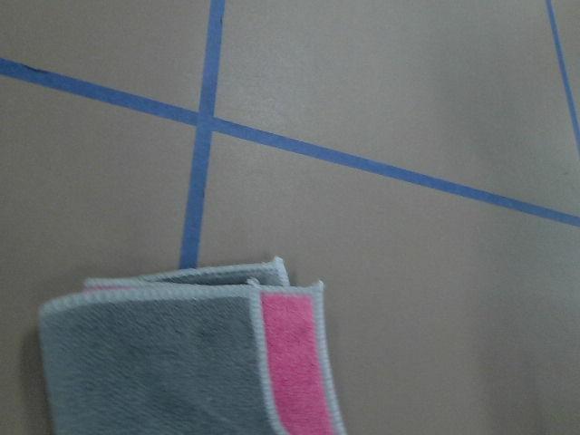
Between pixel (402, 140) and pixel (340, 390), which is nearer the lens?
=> Pixel (340, 390)
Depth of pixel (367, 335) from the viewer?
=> 25.8 centimeters
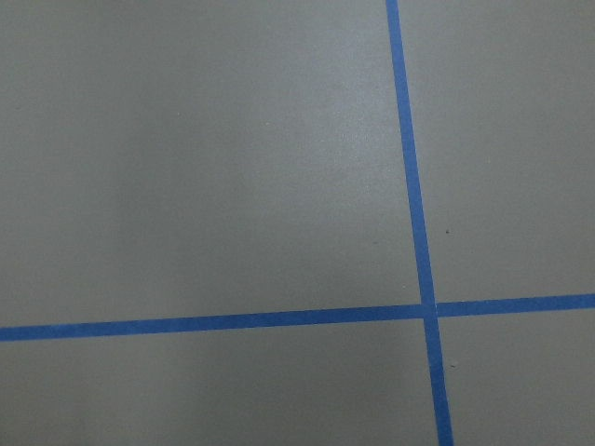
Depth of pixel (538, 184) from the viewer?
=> 33.1 centimeters
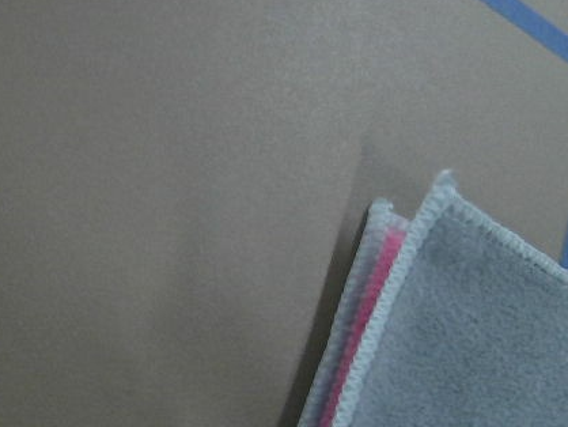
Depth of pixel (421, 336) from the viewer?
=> 18.7 centimeters
